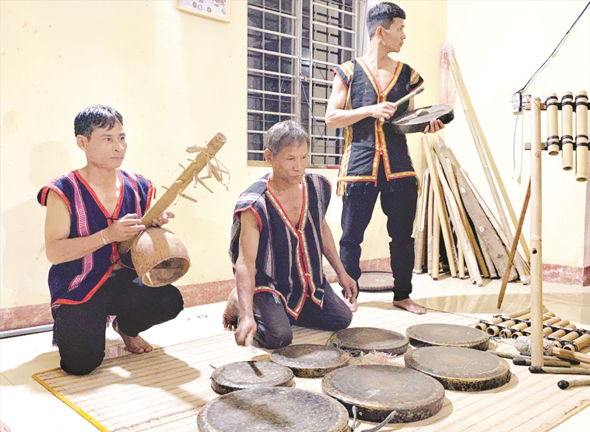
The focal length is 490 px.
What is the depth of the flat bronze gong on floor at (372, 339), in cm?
243.8
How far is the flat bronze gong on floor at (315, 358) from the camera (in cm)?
218.4
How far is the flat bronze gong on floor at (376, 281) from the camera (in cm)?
409.8
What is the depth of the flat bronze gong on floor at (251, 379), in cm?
196.1
